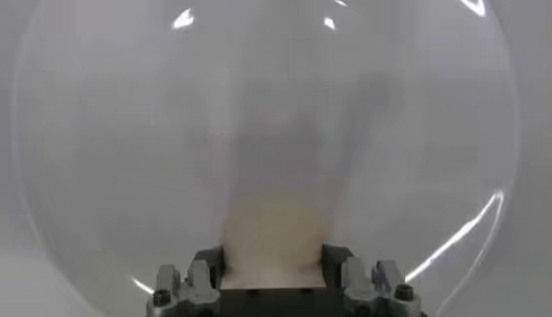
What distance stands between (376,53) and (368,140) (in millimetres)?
60

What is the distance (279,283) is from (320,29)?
170 millimetres

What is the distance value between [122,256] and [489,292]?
0.830 ft

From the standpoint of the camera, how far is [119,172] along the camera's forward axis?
0.796 ft

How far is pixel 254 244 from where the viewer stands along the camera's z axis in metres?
0.226

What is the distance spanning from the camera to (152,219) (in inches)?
9.61

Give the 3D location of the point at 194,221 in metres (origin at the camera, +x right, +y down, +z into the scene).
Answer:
(-0.055, 0.043, 0.247)

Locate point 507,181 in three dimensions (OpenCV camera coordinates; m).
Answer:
(0.153, 0.015, 0.249)

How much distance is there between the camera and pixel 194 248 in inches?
9.65

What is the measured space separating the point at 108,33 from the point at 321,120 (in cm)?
15.1

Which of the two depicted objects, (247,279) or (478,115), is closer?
(247,279)

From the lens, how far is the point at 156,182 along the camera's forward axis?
0.809 ft

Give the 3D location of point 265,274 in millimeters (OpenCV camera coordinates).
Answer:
(-6, 70, 222)

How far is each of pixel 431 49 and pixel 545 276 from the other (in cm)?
18.0

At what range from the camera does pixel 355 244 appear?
0.251 metres

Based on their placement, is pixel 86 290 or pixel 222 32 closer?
pixel 86 290

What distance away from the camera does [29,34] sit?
22.3 cm

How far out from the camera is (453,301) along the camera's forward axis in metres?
0.245

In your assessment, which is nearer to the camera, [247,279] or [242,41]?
[247,279]

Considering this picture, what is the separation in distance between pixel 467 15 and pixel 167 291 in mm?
248

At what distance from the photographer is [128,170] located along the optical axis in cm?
24.4
